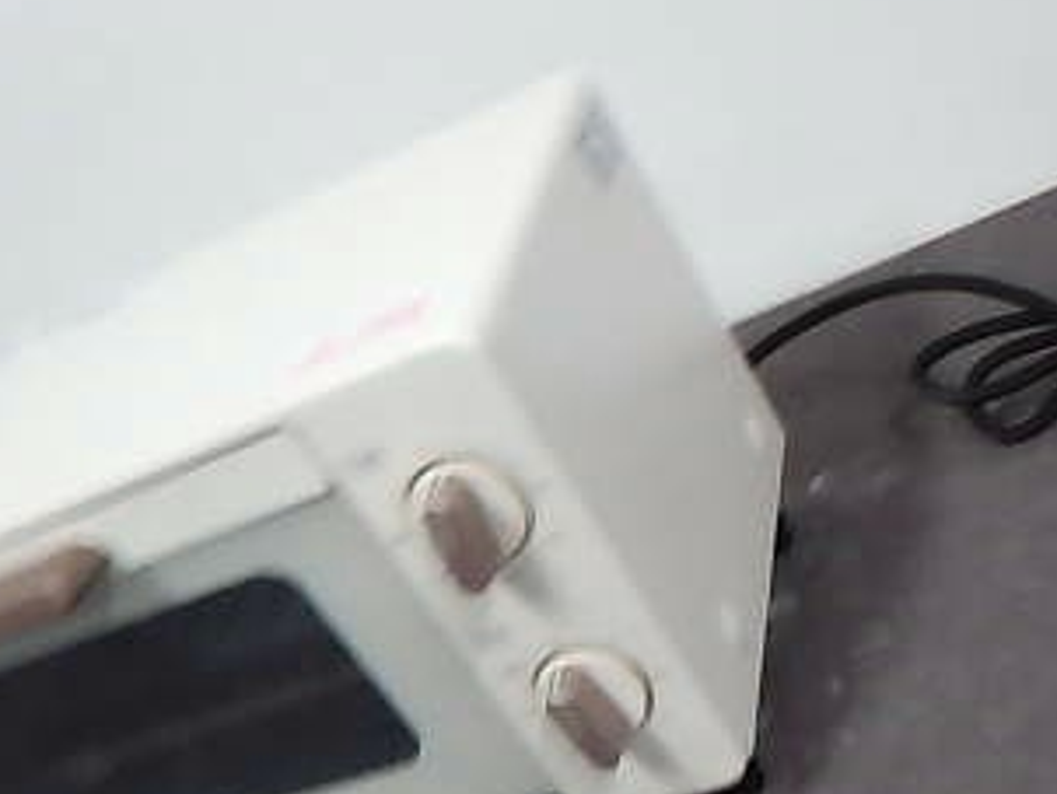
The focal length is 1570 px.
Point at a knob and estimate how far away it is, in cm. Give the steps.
Position in the image: (477, 515)
Opposite edges: (423, 472), (510, 558)
Size in pixels = √((510 − 423)² + (558 − 472)²) = 122 px
Physical size ≈ 3.6 cm
Distance = focal length × physical size / size in pixels = 1570 × 3.6 / 122 = 46.3 cm
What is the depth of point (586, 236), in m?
0.513
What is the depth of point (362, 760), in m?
0.523
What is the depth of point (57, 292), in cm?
86.9
